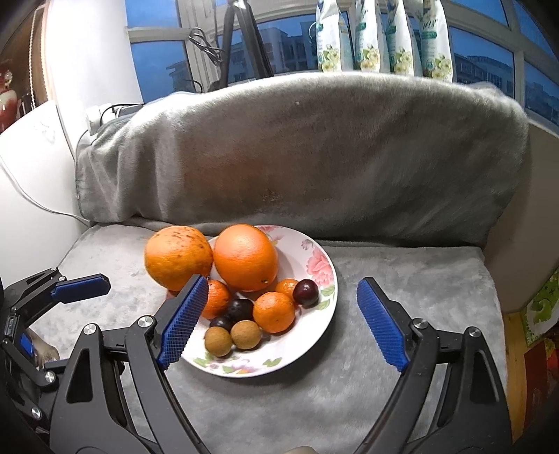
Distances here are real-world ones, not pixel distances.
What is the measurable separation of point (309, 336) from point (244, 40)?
34.8 centimetres

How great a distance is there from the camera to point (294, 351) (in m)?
0.14

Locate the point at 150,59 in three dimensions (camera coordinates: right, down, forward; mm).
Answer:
(-531, -654, 565)

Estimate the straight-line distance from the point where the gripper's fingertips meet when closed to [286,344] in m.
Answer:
0.07

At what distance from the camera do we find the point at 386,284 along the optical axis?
0.645ft

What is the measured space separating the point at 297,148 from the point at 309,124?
28 mm

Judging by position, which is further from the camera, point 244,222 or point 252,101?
point 244,222

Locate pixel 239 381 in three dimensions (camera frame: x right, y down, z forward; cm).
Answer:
(-3.6, 13.7, 14.4)

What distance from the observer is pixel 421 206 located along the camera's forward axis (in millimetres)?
196

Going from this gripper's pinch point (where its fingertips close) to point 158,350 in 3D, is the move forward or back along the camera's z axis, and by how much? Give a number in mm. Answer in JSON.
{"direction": "back", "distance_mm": 73}

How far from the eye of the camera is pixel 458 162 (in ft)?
0.50

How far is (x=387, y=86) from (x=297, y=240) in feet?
0.59

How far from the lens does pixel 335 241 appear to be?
264mm

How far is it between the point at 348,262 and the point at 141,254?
0.31 metres

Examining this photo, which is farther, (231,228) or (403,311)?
(231,228)

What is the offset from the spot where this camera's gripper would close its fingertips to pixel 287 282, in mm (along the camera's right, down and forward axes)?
(5, 21, 66)

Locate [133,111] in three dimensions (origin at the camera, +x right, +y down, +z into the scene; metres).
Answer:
(-0.291, -0.214, 0.309)

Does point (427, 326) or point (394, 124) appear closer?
point (427, 326)

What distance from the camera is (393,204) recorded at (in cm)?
20.7

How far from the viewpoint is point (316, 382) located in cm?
13.7

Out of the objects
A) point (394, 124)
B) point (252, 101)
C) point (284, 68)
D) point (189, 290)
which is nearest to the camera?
point (189, 290)

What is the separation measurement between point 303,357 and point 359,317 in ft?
0.21

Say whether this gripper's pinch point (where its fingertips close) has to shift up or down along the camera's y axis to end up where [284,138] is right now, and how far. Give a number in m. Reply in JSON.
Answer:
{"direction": "up", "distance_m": 0.117}

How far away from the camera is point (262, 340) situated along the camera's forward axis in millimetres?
172

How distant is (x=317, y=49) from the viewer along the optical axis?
278 millimetres

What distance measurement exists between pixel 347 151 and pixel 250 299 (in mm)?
175

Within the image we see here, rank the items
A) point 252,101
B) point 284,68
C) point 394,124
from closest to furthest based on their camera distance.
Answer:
point 394,124, point 252,101, point 284,68
